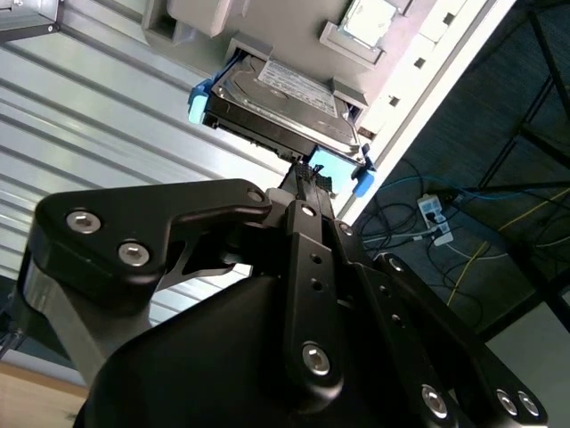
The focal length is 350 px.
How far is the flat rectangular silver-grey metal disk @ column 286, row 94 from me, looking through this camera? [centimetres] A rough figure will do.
Roughly 23 centimetres.
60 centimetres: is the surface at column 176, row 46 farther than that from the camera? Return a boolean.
false
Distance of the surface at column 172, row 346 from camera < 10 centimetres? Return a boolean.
true
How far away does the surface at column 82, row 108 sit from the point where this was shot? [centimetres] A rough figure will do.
I'd estimate 36 centimetres.
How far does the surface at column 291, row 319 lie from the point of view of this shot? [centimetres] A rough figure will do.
Its depth is about 7 centimetres.
